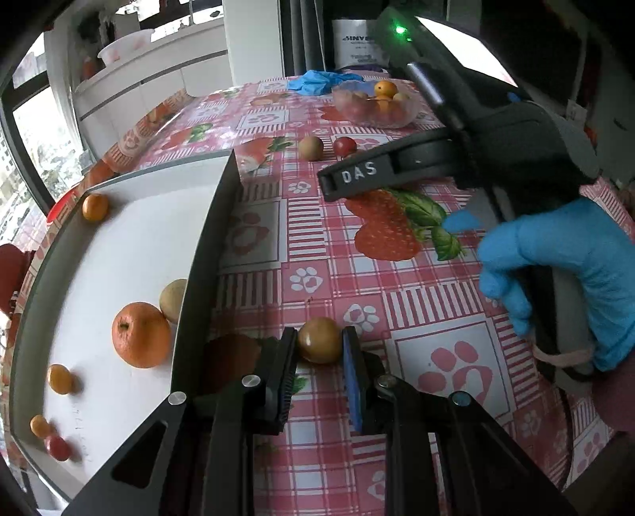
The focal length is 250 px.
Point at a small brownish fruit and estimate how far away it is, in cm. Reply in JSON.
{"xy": [320, 339], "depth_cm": 10.9}
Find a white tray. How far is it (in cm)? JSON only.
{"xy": [119, 254], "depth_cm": 16.5}
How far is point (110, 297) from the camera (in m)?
0.140
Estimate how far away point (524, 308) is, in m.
0.090
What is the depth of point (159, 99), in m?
0.933
